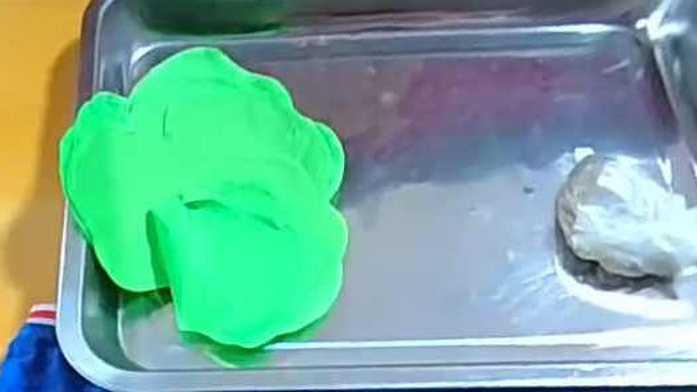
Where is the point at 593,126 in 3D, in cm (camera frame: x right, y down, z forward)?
(13.9, -3.9, 52.2)

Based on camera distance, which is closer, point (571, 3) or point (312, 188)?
point (312, 188)

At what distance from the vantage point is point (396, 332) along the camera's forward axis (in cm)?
41.9

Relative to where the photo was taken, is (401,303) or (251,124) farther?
(251,124)

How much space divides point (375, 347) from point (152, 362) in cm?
11.0

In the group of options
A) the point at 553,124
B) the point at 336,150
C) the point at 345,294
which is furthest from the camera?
the point at 553,124

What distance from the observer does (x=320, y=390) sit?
39.4 centimetres

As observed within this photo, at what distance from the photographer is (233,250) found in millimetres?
420

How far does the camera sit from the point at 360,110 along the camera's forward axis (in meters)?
0.51

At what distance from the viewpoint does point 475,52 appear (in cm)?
56.4

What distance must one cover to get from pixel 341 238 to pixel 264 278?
0.163 ft

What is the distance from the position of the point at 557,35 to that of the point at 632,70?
50mm

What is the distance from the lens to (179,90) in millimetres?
474

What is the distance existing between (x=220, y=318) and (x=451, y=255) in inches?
5.22

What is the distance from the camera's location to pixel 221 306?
39.8 cm

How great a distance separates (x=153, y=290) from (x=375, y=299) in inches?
4.45

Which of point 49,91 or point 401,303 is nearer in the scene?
point 401,303

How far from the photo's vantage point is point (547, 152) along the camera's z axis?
1.653 ft

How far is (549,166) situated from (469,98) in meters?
0.07

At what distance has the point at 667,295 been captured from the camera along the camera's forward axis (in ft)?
1.54

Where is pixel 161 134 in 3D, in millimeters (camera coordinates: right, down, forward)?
(-104, -34, 453)

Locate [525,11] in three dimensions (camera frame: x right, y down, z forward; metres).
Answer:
(0.110, -0.118, 0.578)

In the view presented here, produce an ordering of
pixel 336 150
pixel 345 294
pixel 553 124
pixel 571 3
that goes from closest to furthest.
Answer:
pixel 345 294
pixel 336 150
pixel 553 124
pixel 571 3
